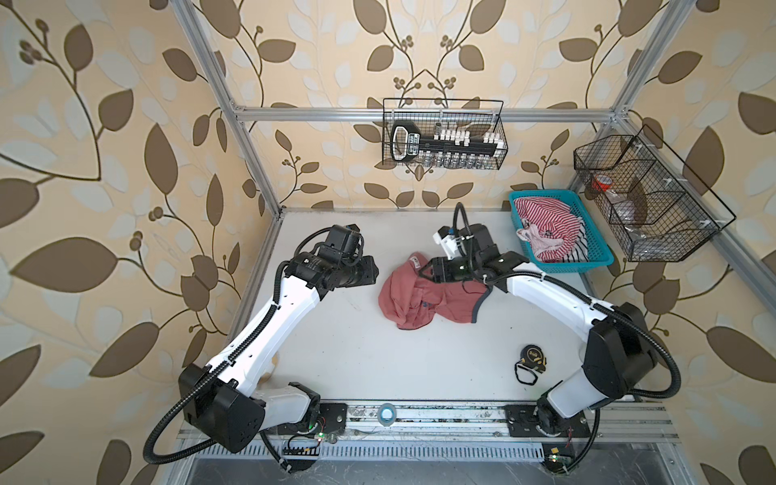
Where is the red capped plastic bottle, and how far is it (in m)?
(631, 213), 0.803 m
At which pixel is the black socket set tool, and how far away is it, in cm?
(444, 148), 85.5 cm
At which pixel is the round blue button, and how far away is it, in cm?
(386, 414), 77.1 cm
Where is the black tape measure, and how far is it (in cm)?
(523, 365), 83.5 cm
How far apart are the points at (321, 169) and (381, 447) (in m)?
0.894
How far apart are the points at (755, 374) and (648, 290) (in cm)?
27.8
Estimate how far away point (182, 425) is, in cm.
75.1
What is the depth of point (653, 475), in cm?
69.1
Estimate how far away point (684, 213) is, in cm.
68.7
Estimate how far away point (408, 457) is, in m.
0.711
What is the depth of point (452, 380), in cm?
82.3
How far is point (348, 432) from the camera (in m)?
0.740
